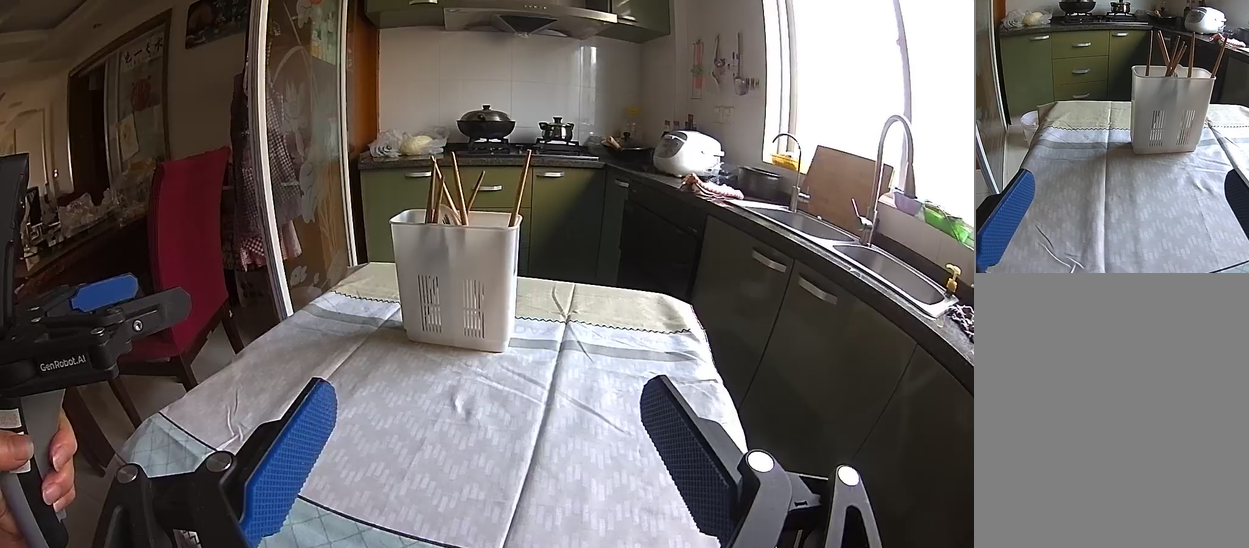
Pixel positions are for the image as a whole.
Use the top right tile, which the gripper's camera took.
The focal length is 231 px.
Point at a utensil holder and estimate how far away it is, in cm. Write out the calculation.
Location: (1170, 109)
Opposite edges: (1131, 109), (1207, 110)
Span in pixels = sqrt((1207 - 1131)^2 + (110 - 109)^2) = 76 px
Actual span: about 13.8 cm
Distance from the camera = focal length * actual span / span in pixels = 231 * 13.8 / 76 = 41.9 cm
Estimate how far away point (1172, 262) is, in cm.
23.3
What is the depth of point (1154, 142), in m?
0.42
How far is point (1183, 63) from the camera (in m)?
1.58
